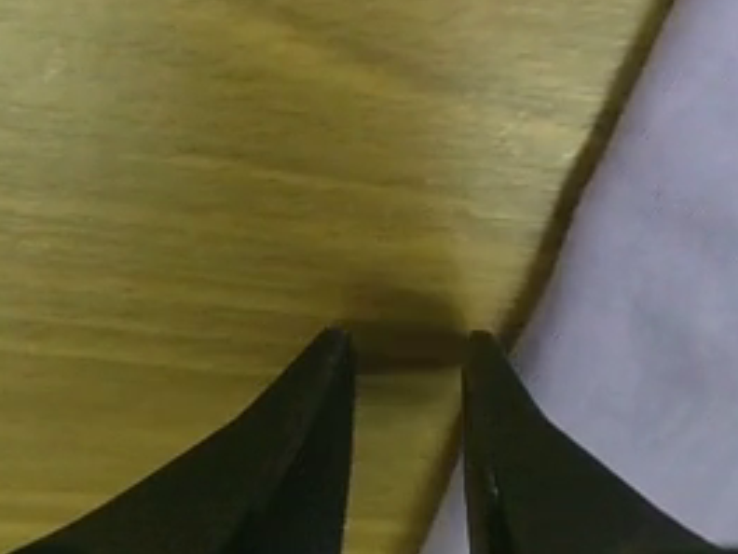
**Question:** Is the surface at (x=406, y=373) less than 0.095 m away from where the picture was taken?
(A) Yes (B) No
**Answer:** B

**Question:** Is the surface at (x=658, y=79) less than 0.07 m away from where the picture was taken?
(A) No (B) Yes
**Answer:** A

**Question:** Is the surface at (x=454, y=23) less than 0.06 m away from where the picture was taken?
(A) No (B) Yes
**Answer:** A

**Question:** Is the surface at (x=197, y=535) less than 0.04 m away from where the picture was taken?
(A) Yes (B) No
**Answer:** B

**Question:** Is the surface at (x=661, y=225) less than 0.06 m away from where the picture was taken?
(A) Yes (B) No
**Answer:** B

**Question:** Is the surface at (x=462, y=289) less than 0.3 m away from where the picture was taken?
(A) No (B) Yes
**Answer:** B

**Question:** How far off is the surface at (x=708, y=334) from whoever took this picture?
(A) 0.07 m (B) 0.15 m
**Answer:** B

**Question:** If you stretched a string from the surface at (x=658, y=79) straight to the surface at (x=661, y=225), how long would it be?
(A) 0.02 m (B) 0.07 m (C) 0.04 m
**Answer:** A

